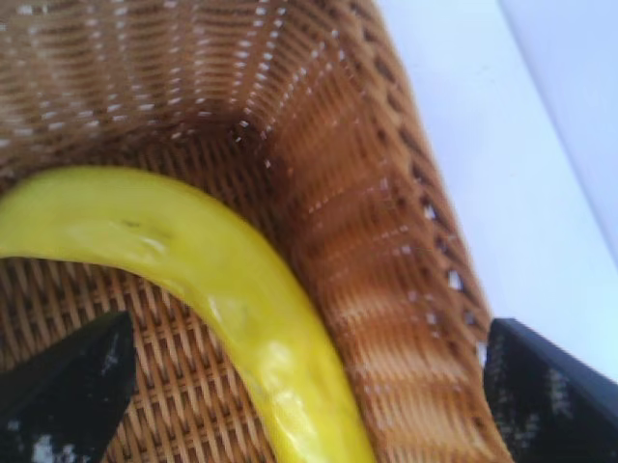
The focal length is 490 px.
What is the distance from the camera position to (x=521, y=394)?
105mm

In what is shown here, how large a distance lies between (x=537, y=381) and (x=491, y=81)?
0.237 meters

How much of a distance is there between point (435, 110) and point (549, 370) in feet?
0.675

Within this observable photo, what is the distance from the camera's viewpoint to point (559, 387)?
0.092 metres

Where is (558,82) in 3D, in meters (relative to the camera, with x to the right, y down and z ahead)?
(0.149, -0.084, 0.303)

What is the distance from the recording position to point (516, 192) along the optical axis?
29.1cm

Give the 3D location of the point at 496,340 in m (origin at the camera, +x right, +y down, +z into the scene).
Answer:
(0.043, 0.028, 0.117)

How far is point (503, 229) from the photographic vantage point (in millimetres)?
282

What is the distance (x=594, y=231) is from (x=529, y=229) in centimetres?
4.1

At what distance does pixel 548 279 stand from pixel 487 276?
4.4 cm

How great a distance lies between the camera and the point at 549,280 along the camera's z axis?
0.945 ft

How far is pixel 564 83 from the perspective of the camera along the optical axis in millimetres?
304

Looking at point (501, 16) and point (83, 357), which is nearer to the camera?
point (83, 357)

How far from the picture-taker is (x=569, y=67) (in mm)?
307

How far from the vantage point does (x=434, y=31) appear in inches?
11.28

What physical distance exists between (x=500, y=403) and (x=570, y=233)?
21.4 cm

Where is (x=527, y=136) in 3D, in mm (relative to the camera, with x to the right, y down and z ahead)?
(128, -50, 297)

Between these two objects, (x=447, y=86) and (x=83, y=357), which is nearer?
(x=83, y=357)

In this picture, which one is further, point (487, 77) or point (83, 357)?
point (487, 77)

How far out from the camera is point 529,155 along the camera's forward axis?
29.7cm

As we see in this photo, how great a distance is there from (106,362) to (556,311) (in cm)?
25.8
